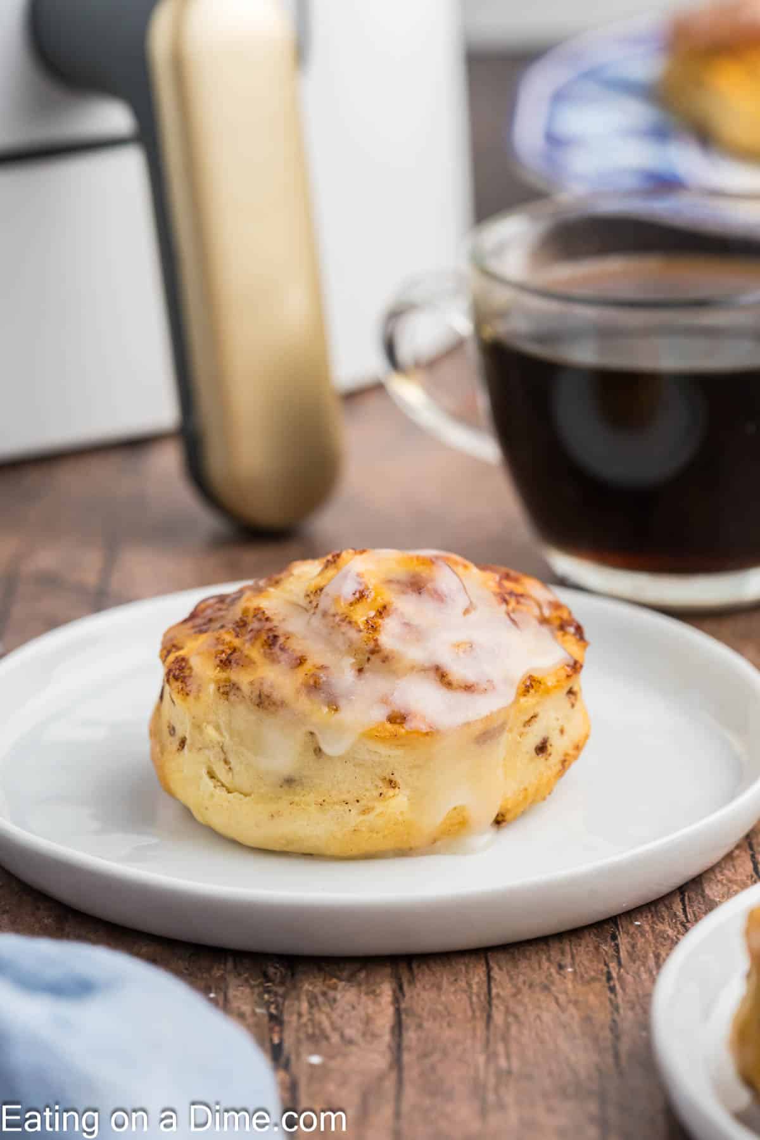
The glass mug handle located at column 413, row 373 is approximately 22 mm in width.
